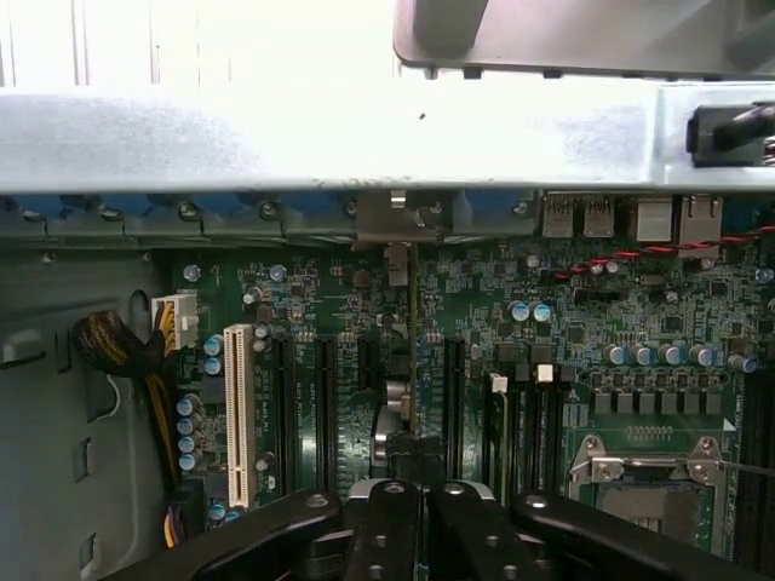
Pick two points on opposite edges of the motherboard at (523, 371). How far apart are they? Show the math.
Real size ≈ 27.3 cm
Opposite edges: (180, 351), (745, 384)
Size in the image = √((745 − 180)² + (384 − 351)²) = 566 px
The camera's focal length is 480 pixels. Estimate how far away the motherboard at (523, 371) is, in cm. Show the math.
Depth = focal length × real size ÷ size in the image = 480 × 27.3 ÷ 566 = 23.2 cm
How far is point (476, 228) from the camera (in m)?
0.116
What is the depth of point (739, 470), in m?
0.229
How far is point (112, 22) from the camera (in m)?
0.232
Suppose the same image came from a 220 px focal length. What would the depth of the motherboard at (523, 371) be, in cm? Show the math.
Depth = focal length × real size ÷ size in the image = 220 × 27.3 ÷ 566 = 10.6 cm
